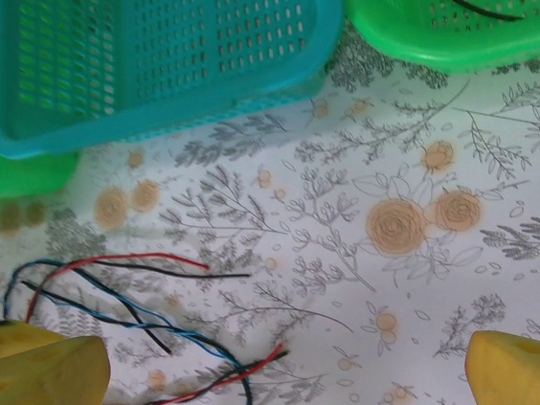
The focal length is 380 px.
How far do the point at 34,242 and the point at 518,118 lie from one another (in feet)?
1.47

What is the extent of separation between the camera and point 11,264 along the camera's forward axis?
1.334 feet

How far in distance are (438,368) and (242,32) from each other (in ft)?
0.98

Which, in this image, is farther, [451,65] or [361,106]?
[361,106]

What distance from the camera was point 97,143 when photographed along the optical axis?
0.773 feet

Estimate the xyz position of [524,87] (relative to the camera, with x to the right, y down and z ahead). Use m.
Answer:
(0.164, -0.074, 0.234)

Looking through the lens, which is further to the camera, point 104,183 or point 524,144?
point 104,183

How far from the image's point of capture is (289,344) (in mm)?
275

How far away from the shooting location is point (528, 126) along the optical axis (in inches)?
9.07

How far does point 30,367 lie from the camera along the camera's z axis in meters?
0.08

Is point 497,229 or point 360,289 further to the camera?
point 360,289

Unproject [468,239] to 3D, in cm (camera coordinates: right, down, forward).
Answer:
(12.9, 2.4, 23.7)

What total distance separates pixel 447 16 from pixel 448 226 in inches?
5.72

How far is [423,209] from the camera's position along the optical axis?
25.0 cm

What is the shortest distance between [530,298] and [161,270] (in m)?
0.28

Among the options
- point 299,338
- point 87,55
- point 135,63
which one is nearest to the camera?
point 299,338

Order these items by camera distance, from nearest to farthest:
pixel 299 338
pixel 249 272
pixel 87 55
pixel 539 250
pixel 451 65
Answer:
pixel 451 65, pixel 539 250, pixel 299 338, pixel 249 272, pixel 87 55

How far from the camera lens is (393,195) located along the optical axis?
25.9 cm

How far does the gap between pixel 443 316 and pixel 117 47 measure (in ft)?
1.20

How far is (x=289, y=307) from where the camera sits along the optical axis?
0.28 meters

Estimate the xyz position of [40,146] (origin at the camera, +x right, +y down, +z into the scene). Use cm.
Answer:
(-15.1, -3.6, 25.0)

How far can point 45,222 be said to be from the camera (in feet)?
1.29

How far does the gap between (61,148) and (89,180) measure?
140 mm
